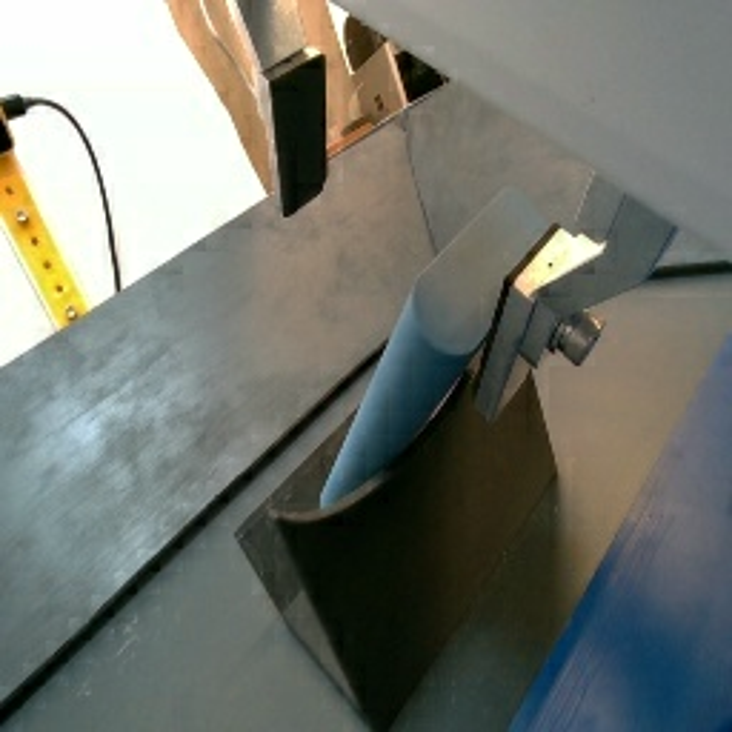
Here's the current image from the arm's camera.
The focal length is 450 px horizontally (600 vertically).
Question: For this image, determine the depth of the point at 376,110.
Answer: The camera is 270 centimetres from the point at 376,110.

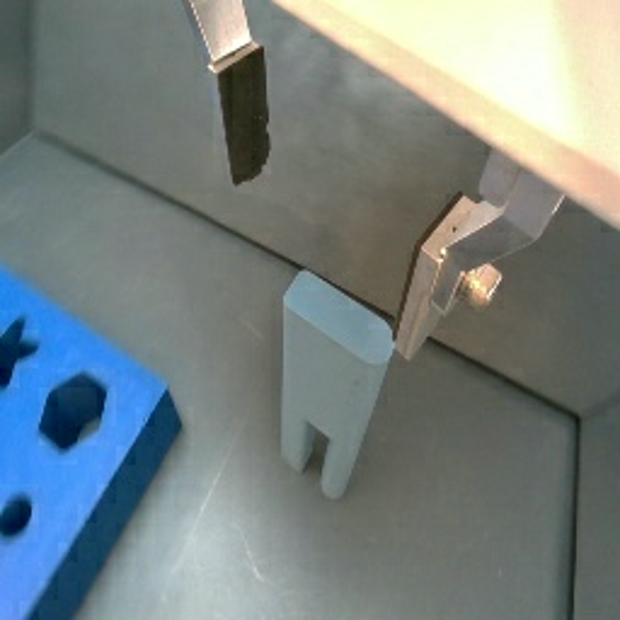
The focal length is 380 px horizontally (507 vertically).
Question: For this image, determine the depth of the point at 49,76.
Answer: The camera is 44 centimetres from the point at 49,76.

